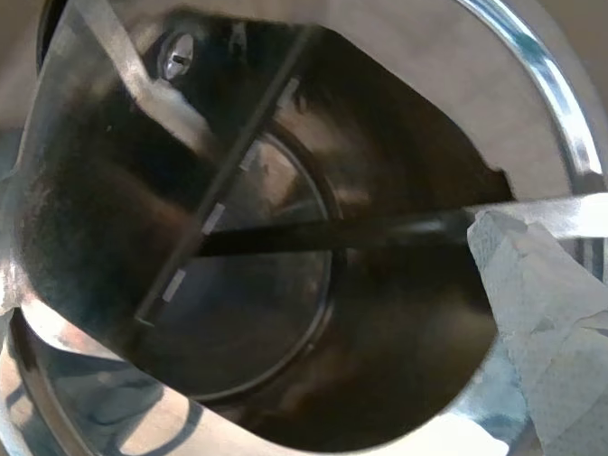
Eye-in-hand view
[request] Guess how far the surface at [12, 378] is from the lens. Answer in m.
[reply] 0.169 m
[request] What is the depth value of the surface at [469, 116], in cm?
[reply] 24.3 cm
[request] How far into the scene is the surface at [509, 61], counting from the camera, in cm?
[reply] 25.3 cm
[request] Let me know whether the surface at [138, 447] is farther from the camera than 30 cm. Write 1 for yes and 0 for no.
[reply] 0
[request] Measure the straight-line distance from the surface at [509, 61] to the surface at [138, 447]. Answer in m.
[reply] 0.204 m
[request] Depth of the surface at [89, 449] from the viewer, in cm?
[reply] 17.8 cm
